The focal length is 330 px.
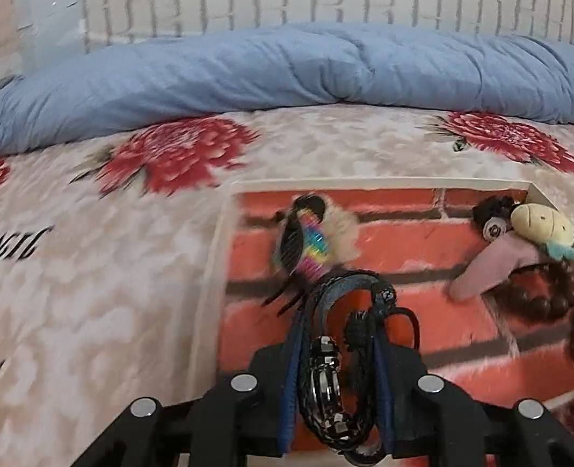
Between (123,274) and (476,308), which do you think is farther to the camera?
(123,274)

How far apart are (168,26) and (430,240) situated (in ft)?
3.17

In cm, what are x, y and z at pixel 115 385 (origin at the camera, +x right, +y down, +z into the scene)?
(-11.5, 9.5, 17.9)

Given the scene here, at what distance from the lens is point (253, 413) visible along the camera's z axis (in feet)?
0.24

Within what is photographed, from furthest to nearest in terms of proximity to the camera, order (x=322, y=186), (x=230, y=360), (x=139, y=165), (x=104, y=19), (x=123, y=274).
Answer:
(x=104, y=19)
(x=139, y=165)
(x=322, y=186)
(x=123, y=274)
(x=230, y=360)

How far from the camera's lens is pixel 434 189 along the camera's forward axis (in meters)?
0.31

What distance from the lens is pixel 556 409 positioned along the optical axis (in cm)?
13.7

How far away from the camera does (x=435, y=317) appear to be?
21.1 cm

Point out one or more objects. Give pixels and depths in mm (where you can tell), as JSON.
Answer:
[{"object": "floral bedspread", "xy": [68, 328], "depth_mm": 218}, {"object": "rainbow hair clip", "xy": [311, 242], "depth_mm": 220}, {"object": "brown bead bracelet", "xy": [540, 298]}, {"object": "black braided bracelet", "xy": [331, 392]}, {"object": "plush doll", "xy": [540, 220], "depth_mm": 201}, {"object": "rolled blue quilt", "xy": [326, 70], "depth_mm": 543}]

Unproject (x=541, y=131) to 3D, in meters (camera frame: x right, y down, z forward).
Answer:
(0.527, -0.224, 0.525)

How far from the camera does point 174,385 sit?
182 mm

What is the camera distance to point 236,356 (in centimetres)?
20.0

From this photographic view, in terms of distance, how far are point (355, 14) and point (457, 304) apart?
0.94m

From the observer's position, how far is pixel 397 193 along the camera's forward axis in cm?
31.3

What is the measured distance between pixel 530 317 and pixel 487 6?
1.11 meters

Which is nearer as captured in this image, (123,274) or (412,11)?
(123,274)

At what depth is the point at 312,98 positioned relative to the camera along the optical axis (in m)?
0.58

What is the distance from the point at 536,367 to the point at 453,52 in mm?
654
